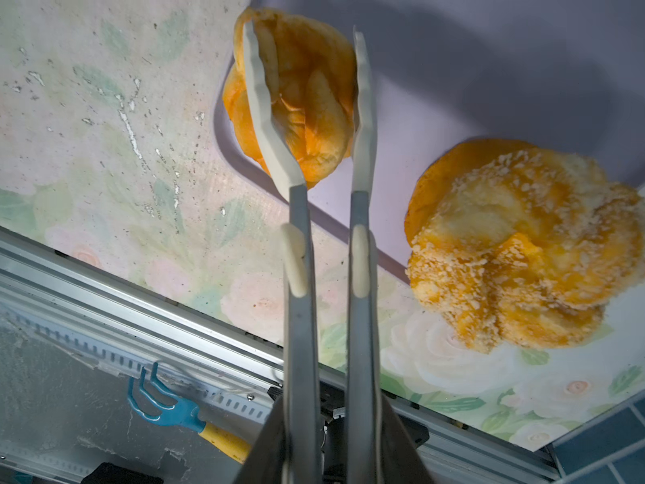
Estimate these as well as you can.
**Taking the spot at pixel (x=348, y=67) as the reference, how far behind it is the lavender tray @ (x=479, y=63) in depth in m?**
0.038

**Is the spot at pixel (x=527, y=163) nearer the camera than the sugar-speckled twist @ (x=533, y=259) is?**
Yes

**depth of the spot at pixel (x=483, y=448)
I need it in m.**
0.359

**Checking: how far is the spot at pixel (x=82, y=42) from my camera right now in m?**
0.194

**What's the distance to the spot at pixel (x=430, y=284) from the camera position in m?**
0.157

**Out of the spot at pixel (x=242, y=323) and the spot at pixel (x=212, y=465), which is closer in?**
spot at pixel (x=242, y=323)

